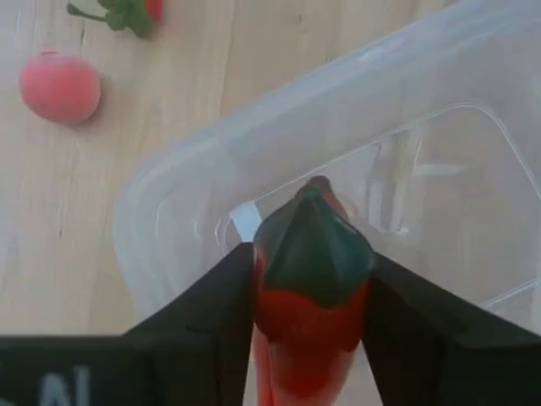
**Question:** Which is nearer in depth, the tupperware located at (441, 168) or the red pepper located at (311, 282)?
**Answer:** The red pepper

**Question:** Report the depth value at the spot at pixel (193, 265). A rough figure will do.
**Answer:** 6 inches

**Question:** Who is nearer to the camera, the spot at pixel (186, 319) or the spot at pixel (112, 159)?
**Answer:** The spot at pixel (186, 319)

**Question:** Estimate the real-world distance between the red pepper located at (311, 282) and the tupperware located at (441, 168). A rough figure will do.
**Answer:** 4 inches

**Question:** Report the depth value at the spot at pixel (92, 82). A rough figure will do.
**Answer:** 6 inches

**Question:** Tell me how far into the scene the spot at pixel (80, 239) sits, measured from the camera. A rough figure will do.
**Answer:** 7 inches

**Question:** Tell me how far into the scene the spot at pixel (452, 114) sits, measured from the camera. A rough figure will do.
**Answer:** 6 inches

